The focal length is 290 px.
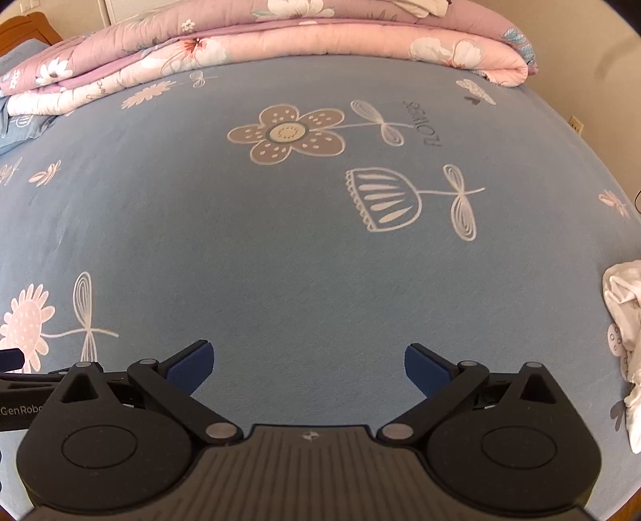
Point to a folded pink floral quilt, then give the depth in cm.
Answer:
[280,36], 55.3 cm

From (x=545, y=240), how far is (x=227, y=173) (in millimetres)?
407

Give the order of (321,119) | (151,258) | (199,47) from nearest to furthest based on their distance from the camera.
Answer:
(151,258)
(321,119)
(199,47)

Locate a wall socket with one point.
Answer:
(576, 125)

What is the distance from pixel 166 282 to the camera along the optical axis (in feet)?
0.897

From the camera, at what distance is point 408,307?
248mm

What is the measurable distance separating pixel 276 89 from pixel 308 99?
8.2 cm

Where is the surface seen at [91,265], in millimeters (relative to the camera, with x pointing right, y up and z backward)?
(-260, 13, -290)

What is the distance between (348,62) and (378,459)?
0.745 m

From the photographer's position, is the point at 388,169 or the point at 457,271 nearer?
the point at 457,271

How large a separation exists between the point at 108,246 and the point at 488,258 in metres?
0.429

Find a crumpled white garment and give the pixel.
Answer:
(626,290)

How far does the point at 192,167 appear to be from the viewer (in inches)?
14.44

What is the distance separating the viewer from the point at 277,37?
1.818 feet

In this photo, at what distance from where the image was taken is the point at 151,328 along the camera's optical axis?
24.8 centimetres

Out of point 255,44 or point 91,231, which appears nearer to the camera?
point 91,231

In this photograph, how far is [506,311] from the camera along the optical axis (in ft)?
0.782

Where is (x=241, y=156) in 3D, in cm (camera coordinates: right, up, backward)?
(-8.9, 16.0, -37.2)

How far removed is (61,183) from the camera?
395 mm

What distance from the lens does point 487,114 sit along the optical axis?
1.446ft

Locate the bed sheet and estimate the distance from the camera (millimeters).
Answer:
(280, 249), 287 millimeters
